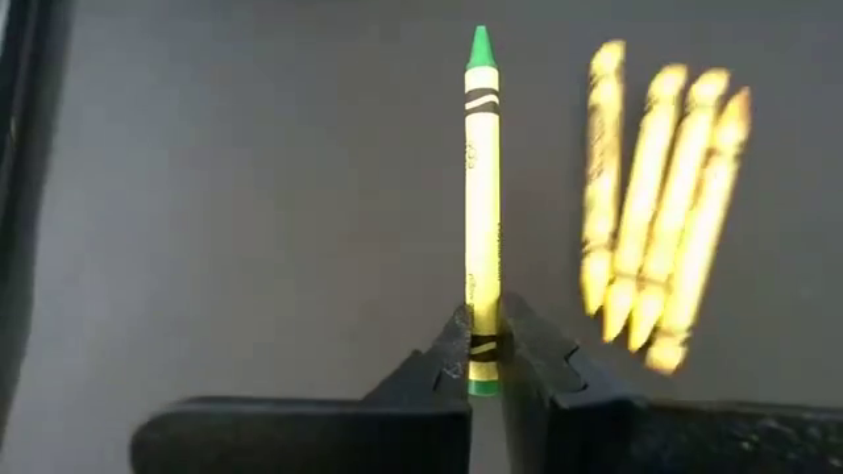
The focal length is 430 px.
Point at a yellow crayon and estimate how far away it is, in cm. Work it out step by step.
Location: (701, 236)
Endpoints: (661, 370), (745, 88)
Apparent span = √((745 − 661)² + (370 − 88)²) = 294 px
True span ≈ 9.8 cm
Depth = focal length × true span ÷ apparent span = 430 × 9.8 ÷ 294 = 14.3 cm
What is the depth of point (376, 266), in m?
0.17
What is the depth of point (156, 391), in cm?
19.4
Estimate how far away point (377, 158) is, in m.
0.18
